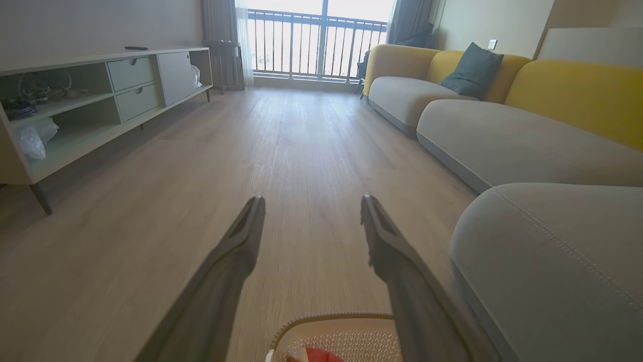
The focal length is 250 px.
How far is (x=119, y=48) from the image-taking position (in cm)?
151.6

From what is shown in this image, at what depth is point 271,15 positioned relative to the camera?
121.70 inches

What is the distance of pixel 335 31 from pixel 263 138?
233.3cm

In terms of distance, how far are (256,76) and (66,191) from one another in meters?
2.77

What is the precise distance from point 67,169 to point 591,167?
2.14 m

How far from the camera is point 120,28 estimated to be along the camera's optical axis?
5.060ft

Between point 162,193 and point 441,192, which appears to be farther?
point 441,192

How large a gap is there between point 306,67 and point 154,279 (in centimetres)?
329.4

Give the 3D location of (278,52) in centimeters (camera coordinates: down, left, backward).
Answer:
(-163.3, 55.6, -330.5)

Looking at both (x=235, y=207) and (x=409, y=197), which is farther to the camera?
(x=409, y=197)

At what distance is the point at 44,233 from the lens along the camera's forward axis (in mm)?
792

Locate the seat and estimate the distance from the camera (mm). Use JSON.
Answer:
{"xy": [547, 262], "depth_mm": 422}

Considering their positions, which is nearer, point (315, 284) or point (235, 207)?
point (315, 284)

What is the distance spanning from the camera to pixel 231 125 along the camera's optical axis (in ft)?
6.23

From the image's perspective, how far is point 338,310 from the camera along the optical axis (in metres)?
0.64

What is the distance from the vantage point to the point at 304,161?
4.637ft

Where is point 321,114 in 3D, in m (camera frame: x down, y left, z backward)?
(-0.556, -0.017, -2.331)

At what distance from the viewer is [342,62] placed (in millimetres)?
3442
